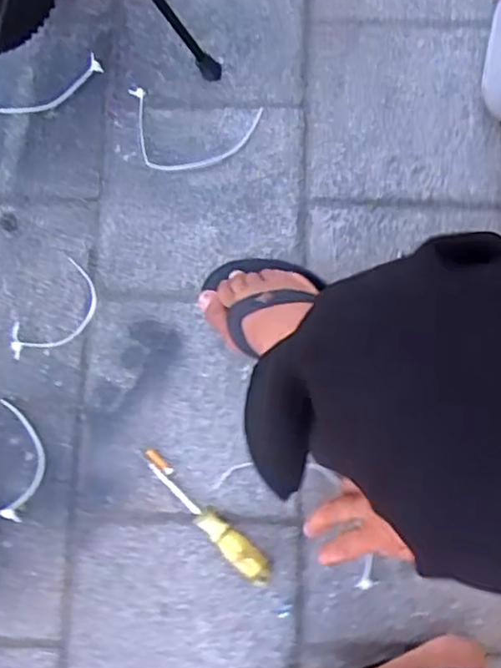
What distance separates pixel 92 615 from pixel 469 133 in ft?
2.328

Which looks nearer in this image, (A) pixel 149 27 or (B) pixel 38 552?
(B) pixel 38 552

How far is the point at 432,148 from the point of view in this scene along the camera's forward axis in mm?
776

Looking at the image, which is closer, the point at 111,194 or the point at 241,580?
the point at 241,580

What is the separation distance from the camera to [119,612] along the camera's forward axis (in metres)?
0.700

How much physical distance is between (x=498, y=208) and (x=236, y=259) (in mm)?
323

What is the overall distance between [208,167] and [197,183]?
0.085 ft

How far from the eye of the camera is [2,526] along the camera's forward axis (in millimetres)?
720

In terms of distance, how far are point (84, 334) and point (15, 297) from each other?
9.3 centimetres

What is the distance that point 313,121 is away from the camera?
30.70 inches

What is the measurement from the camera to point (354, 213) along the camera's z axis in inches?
30.07

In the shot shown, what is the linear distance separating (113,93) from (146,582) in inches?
22.74

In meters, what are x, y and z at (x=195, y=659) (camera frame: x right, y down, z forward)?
(-0.058, 0.344, 0.695)

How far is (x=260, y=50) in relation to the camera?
2.617 ft

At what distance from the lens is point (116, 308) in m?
0.753

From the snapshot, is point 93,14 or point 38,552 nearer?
point 38,552

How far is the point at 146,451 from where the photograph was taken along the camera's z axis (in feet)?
2.386

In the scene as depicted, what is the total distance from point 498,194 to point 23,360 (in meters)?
0.596

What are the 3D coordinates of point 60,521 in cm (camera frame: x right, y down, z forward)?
(-20.9, 20.6, 72.4)

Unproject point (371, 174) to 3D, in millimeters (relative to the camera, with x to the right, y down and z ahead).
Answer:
(148, -193, 769)

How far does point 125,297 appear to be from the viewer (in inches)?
29.74
